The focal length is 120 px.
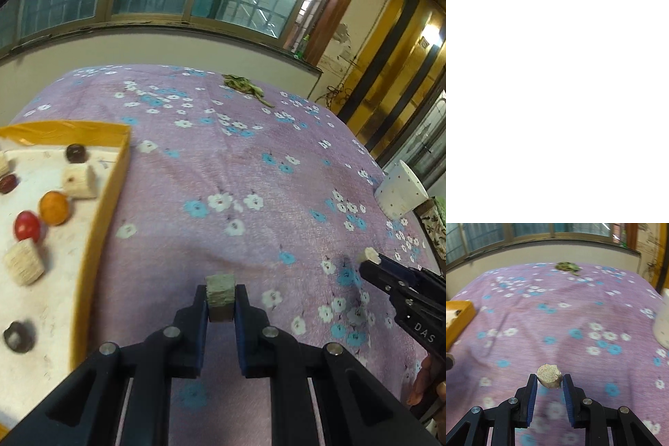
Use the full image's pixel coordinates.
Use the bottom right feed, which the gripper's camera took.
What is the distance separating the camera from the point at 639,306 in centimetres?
29.6

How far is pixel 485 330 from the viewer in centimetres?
23.9

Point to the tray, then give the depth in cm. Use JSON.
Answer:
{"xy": [459, 325], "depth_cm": 23.3}

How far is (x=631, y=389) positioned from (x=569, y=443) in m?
0.116

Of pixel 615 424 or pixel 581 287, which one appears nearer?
pixel 615 424

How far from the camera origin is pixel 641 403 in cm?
13.1

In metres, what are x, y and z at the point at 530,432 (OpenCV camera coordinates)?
(-0.032, 0.120, 0.114)

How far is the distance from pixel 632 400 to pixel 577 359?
0.360 feet

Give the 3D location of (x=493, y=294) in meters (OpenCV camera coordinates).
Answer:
(-0.210, -0.140, 0.364)

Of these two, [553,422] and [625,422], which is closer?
[625,422]

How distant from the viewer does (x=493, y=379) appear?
16.5cm

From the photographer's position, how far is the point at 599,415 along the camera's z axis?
0.060m

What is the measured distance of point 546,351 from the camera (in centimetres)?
19.8

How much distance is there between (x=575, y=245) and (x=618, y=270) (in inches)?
27.30

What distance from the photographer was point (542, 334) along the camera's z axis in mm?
224

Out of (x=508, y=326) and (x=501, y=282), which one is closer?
(x=508, y=326)

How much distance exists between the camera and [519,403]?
0.069 metres

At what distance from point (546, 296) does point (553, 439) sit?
311 millimetres
